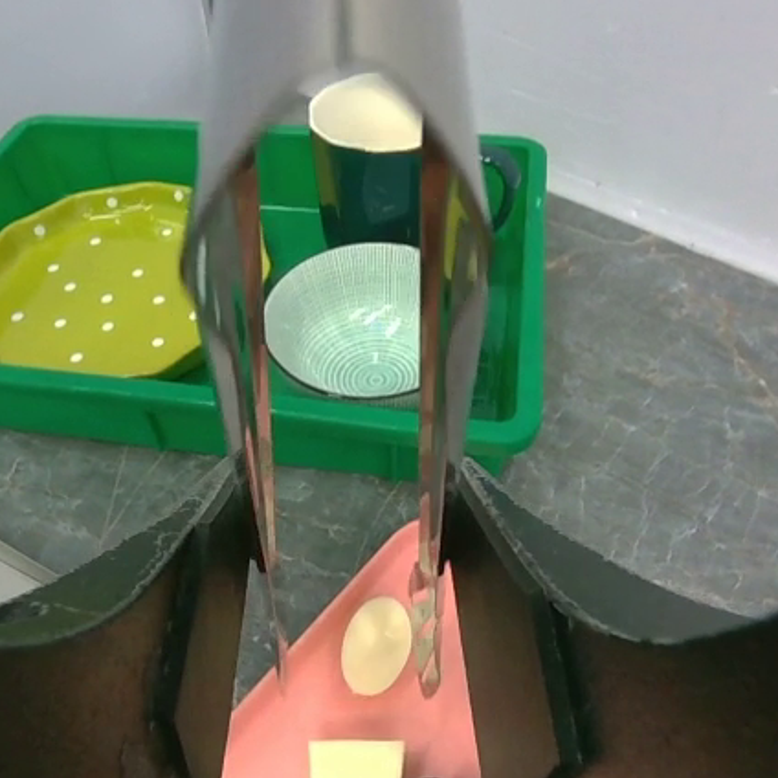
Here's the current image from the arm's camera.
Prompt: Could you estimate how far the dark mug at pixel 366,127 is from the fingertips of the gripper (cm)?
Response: 28.2 cm

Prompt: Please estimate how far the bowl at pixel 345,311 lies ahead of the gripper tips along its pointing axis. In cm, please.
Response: 20.6 cm

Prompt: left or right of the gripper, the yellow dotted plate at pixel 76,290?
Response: left

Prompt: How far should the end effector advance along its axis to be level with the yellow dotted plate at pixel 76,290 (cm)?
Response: 25.9 cm

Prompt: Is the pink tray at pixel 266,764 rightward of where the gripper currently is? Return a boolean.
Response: false

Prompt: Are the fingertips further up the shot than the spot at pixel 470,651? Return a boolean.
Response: true

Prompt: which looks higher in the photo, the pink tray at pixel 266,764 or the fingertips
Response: the fingertips

